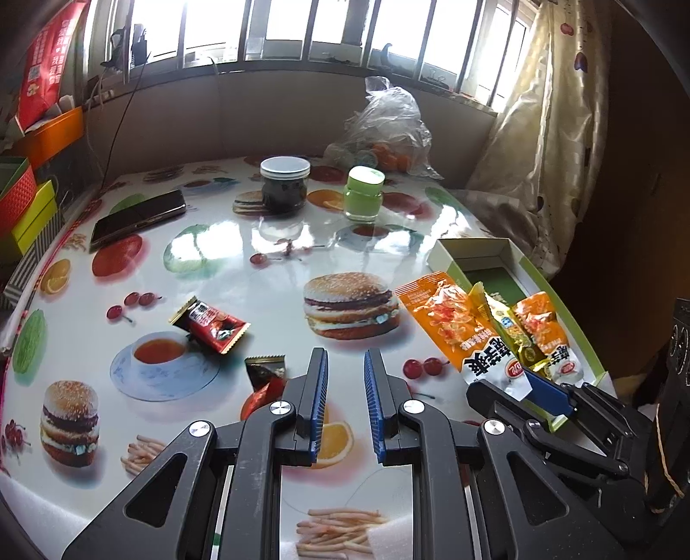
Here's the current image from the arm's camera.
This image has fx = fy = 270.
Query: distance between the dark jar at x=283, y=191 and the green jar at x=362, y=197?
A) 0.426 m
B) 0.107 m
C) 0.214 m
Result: B)
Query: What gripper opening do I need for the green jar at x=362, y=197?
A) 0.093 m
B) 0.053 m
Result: B)
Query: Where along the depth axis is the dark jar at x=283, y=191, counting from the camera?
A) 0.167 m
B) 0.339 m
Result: B)
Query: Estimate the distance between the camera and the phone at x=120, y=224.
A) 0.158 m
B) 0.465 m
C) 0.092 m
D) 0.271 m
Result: D)
